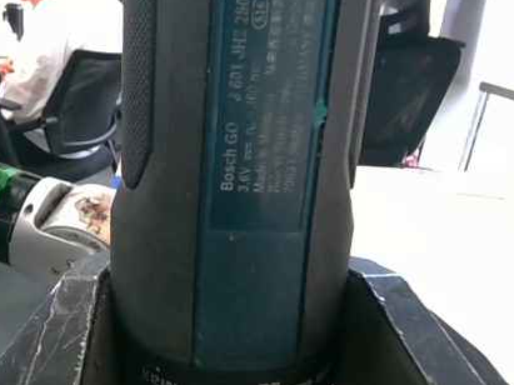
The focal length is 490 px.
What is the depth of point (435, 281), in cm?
40.5
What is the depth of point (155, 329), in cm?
7.0
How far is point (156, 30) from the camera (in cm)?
6.1
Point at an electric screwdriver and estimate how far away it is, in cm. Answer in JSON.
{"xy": [251, 6], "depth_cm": 5.7}
